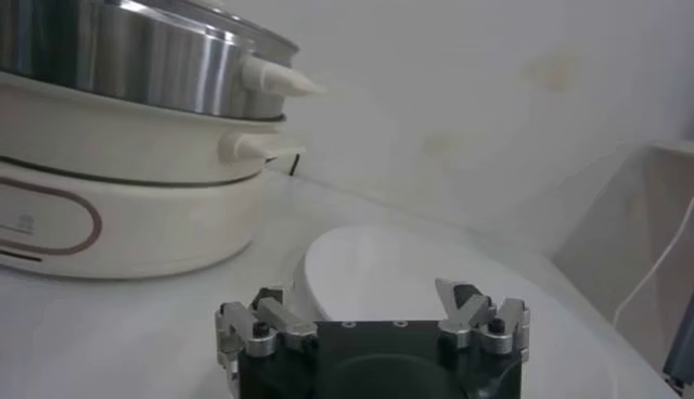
Need depth of point (x=56, y=298) from the camera. A rough figure will do. Tell me briefly.
The range from the camera to point (x=56, y=298) is 10 inches.
Determine whether point (x=369, y=278) or point (x=514, y=84) is closer to the camera. Use a full sentence.
Comparing point (x=369, y=278) and point (x=514, y=84), the smaller distance from the camera belongs to point (x=369, y=278).
What's the distance to point (x=201, y=344) from the camera position? A rough figure will do. Tell me briefly.
The range from the camera to point (x=201, y=344) is 10 inches.
Give me the depth of point (x=363, y=51). A rough figure will do. Tell me briefly.
The picture puts point (x=363, y=51) at a depth of 26 inches.
Say the depth of point (x=437, y=60). A rough figure will do. Use a full sentence.
Seen from the camera, point (x=437, y=60) lies at a depth of 25 inches.
Tell me the distance from the viewpoint to point (x=589, y=384). A rough figure will do. Tell me briefly.
The picture puts point (x=589, y=384) at a depth of 12 inches.
